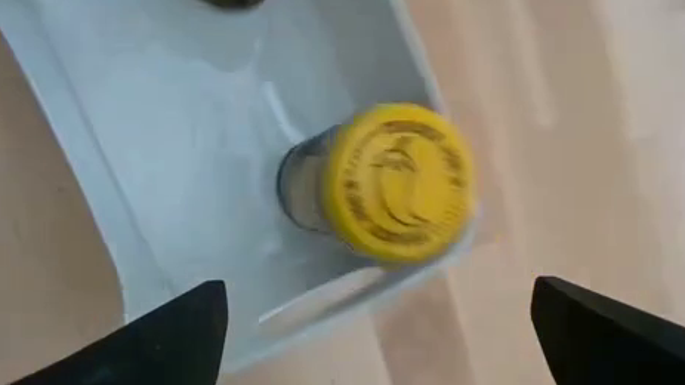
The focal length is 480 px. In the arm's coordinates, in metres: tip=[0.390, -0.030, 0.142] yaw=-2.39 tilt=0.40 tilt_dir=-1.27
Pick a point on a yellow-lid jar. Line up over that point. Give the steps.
Yellow-lid jar: at (375, 179)
Going straight down, the gripper lands at: (298, 257)
Gap right in the picture ≈ 0.010 m
Gap up in the picture ≈ 0.031 m
Picture right, in the arm's axes = (cos(yaw), sin(yaw)) = (cos(-2.39), sin(-2.39)) = (-0.731, -0.683)
Picture up, in the arm's axes = (-sin(yaw), cos(yaw)) = (0.683, -0.731)
Move = gap right * picture right + gap up * picture up = 0.010 * (-0.731, -0.683) + 0.031 * (0.683, -0.731) = (0.014, -0.029) m
Target = tip + move = (0.390, -0.030) + (0.014, -0.029) = (0.404, -0.059) m
Distance to move = sqrt(0.014^2 + (-0.029)^2) = 0.032 m
Lined up already (within 0.02 m)? 0.032 >= 0.02, so no
